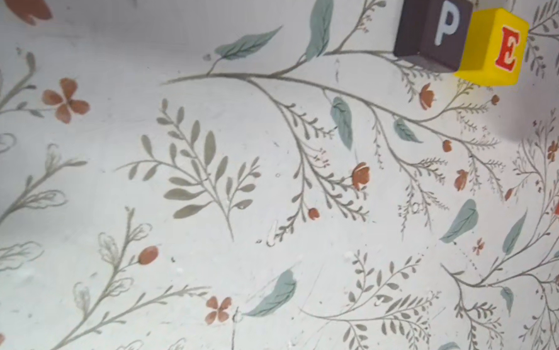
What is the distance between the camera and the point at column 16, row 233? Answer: About 13.2 cm
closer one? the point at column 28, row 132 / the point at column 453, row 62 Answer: The point at column 28, row 132
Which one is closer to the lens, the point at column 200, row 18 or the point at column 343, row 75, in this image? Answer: The point at column 200, row 18
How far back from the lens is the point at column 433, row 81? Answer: About 21.9 cm
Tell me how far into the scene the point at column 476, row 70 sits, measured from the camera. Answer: About 21.1 cm
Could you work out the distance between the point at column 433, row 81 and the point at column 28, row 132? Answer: About 18.1 cm
